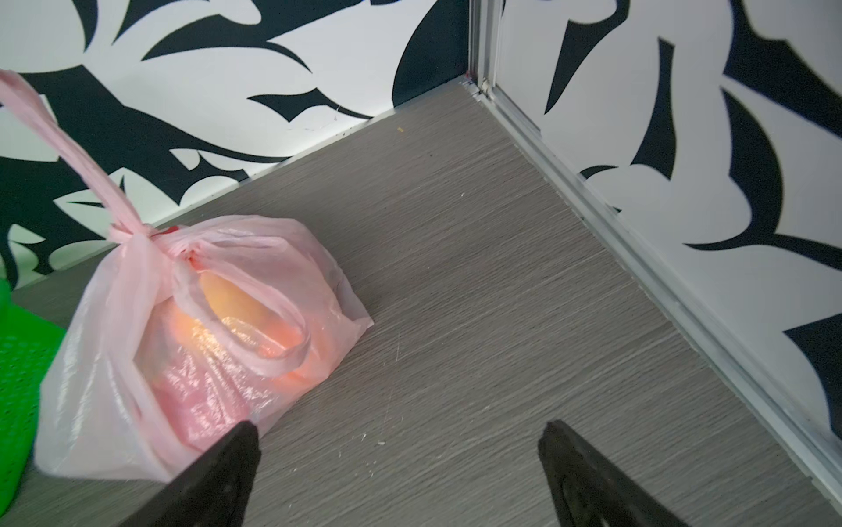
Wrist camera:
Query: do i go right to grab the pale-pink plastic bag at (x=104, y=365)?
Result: no
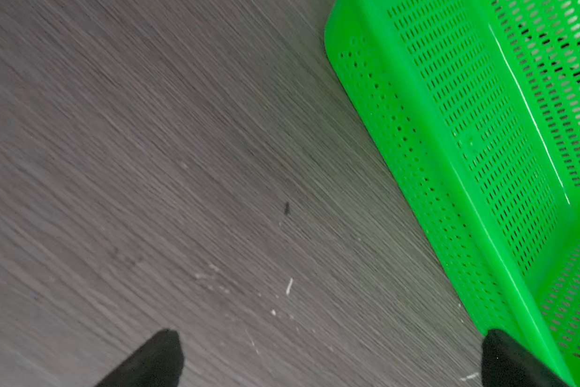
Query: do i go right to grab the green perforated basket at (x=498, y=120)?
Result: yes
